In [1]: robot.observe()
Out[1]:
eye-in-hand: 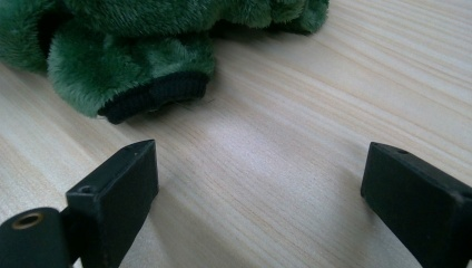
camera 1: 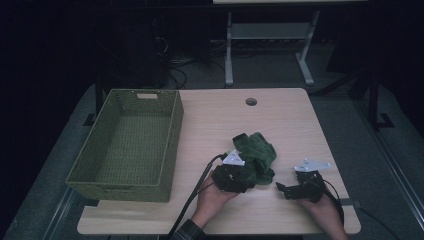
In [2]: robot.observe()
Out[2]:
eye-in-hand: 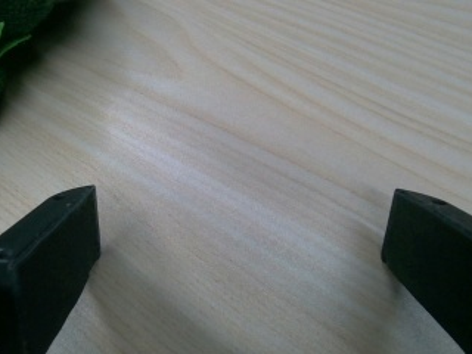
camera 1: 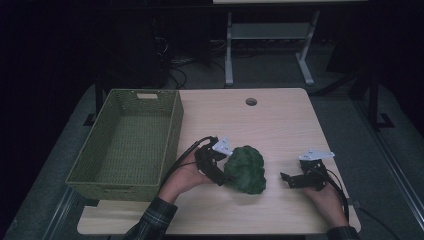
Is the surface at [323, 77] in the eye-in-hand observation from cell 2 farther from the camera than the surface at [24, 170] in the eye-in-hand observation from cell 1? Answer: yep
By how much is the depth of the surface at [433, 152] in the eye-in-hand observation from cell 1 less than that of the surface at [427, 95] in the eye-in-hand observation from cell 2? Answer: 0.028 m
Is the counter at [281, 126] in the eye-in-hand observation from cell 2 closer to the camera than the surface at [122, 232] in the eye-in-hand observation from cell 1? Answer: nope
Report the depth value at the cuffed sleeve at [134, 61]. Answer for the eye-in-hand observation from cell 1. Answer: 0.098 m
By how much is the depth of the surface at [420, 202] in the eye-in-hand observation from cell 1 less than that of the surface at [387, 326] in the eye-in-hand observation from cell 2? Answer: 0.032 m
